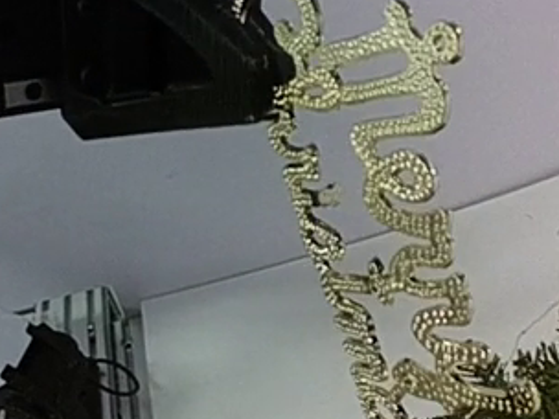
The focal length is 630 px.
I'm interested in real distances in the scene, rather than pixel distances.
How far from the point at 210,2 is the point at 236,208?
564 millimetres

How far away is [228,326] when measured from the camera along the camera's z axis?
703mm

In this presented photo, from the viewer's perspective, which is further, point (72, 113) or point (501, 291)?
point (501, 291)

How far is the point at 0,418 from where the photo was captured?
2.054ft

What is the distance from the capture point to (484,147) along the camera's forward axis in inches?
29.29

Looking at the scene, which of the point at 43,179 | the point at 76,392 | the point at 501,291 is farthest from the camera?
the point at 501,291

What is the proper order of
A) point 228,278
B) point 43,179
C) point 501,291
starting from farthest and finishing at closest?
point 228,278
point 501,291
point 43,179

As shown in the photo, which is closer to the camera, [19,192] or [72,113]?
[72,113]

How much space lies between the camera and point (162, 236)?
703mm

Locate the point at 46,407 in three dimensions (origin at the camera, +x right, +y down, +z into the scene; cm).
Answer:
(-19.5, 17.4, 50.3)

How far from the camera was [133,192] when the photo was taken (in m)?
0.657

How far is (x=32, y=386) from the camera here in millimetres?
494

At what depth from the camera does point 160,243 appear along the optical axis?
71.0 centimetres

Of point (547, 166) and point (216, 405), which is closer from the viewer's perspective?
point (216, 405)

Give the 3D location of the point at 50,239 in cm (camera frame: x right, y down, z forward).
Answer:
(-25.3, 3.7, 67.2)

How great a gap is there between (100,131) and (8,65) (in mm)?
38

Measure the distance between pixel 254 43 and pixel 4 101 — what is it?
0.319ft

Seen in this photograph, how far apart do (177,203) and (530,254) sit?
411 mm

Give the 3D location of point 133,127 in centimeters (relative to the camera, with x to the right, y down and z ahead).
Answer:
(-4.0, -2.2, 16.7)

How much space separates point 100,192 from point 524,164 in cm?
52.7

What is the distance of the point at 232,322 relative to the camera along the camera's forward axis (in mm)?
705

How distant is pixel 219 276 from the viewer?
75.9 cm

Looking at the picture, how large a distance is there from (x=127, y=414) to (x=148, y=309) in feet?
0.482
